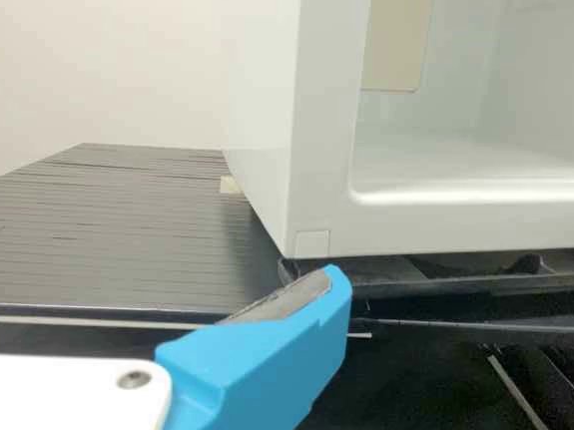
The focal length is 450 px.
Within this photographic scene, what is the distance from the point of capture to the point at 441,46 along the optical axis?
1.571ft

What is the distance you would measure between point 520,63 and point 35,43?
0.673m

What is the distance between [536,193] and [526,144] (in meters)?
0.219

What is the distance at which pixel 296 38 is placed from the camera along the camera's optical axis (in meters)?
0.203

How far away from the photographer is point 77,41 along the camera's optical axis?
0.695 metres

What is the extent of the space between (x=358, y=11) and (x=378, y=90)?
0.957ft

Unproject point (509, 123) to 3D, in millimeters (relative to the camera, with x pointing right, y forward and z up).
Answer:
(229, 474, 95)

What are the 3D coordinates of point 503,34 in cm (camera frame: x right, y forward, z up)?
(22.3, 47.4, 18.6)

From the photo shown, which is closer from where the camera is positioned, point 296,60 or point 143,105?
point 296,60

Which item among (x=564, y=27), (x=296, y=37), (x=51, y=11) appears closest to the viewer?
(x=296, y=37)

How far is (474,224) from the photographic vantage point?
25.7 cm

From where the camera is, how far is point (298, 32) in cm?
20.2

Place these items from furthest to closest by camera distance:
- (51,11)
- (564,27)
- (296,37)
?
(51,11)
(564,27)
(296,37)

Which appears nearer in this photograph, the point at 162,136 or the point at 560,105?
the point at 560,105

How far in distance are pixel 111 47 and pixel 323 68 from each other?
601 millimetres

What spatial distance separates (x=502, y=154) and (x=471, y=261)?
192 mm

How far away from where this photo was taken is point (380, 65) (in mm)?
473

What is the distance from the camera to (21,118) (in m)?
0.729

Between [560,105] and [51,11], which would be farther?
[51,11]

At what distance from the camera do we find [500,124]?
48.5 centimetres

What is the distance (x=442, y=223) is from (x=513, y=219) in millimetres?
44

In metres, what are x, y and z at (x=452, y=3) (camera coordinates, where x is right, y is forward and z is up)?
(0.167, 0.465, 0.214)

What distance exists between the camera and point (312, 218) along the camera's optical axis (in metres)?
0.235
